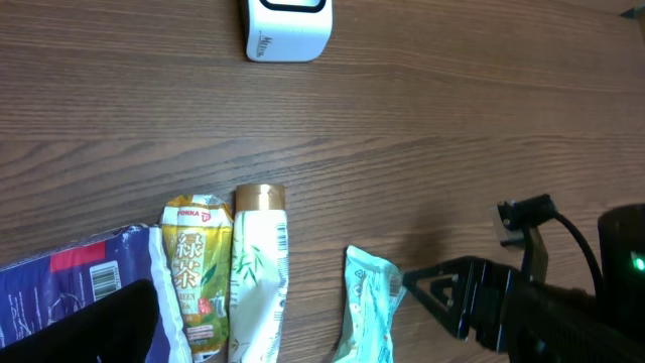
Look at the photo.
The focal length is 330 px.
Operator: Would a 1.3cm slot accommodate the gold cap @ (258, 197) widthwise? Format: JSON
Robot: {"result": false}
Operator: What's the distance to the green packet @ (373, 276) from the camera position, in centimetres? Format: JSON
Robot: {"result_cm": 35.5}
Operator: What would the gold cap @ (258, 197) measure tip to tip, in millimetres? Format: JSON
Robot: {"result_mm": 46}
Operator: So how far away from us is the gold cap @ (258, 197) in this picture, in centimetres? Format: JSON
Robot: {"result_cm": 30.5}
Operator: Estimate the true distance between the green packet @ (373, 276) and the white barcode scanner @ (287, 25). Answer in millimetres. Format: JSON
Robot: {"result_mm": 277}
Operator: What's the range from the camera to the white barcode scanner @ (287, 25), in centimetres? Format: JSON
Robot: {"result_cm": 32.9}
